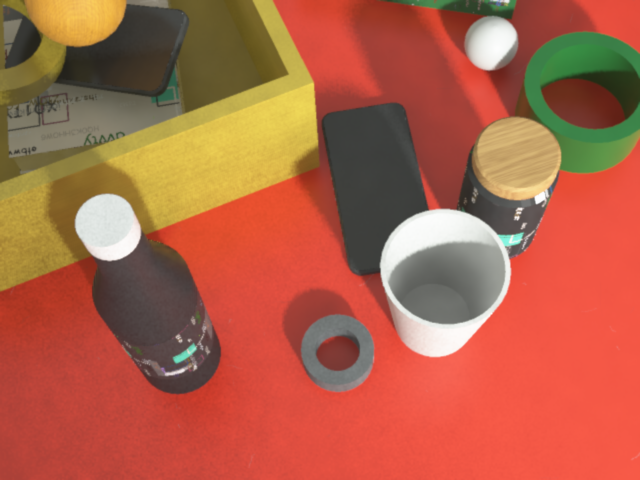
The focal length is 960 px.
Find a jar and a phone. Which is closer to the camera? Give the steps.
Jar: at (511, 179), depth ~ 61.7 cm
Phone: at (372, 178), depth ~ 74.2 cm
Depths: 61.7 < 74.2
Closer to the camera: jar
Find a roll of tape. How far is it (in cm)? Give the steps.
Pixel: (599, 69)
Opposite edges: (577, 32), (577, 172)
Apparent span = 172 - 32 = 140 px
Physical span ~ 10.9 cm
Depth = focal length * physical span / apparent span = 960 * 10.9 / 140 = 74.7 cm
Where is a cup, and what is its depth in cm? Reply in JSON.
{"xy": [443, 279], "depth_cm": 70.2}
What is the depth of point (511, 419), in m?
0.67
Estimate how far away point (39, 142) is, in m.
0.74
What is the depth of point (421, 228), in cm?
63.9
